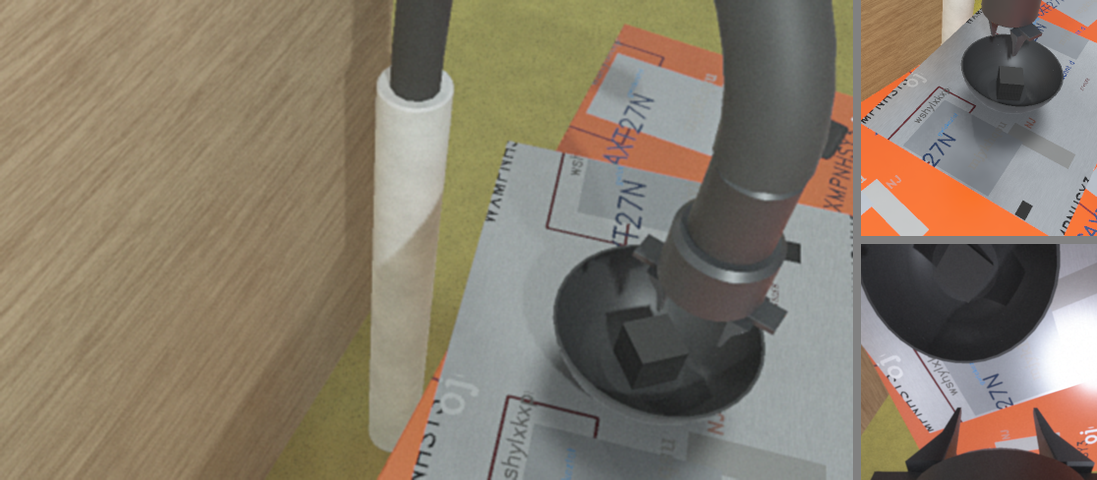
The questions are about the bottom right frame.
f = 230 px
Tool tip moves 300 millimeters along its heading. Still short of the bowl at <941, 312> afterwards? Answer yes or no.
No
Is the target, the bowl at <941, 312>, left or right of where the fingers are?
left
